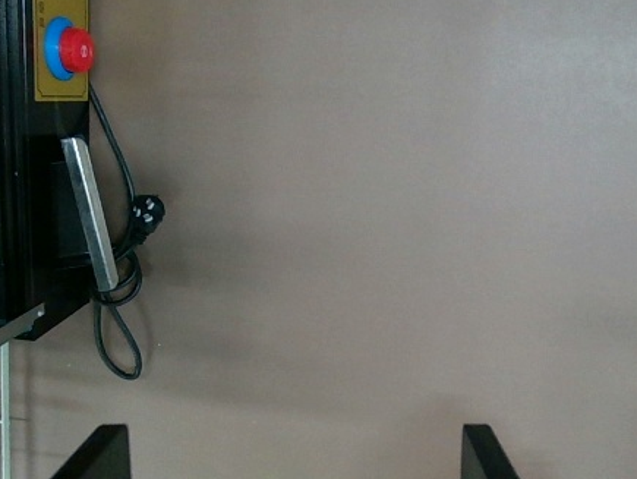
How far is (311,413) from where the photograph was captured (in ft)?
2.182

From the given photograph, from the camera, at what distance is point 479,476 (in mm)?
116

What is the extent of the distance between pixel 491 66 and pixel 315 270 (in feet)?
0.907

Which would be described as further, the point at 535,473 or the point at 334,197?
the point at 535,473

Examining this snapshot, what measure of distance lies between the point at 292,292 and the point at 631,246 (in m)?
0.362

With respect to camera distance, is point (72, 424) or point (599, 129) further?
point (72, 424)

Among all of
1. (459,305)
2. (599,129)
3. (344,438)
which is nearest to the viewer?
(599,129)

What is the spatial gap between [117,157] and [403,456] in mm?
463

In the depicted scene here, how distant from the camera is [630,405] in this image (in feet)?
2.006

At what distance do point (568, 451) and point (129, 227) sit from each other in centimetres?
54.4

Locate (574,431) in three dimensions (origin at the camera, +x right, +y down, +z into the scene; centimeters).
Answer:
(29.1, 21.8, 62.7)

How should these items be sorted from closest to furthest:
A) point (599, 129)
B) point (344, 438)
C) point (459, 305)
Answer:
point (599, 129) < point (459, 305) < point (344, 438)

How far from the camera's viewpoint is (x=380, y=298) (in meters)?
0.618

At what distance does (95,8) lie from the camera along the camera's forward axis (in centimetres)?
57.5

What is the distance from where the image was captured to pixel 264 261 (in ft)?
2.048

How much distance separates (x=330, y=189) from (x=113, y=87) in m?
0.246

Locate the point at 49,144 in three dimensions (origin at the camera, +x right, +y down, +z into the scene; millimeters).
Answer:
(-244, -87, 529)

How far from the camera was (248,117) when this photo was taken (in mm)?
586

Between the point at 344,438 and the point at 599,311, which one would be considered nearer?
the point at 599,311

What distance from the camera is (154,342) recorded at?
0.669m

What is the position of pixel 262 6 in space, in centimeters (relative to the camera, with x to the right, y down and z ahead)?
(-5.4, -22.9, 55.7)

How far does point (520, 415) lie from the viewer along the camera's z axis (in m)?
0.629

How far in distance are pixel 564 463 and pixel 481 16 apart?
1.645 feet
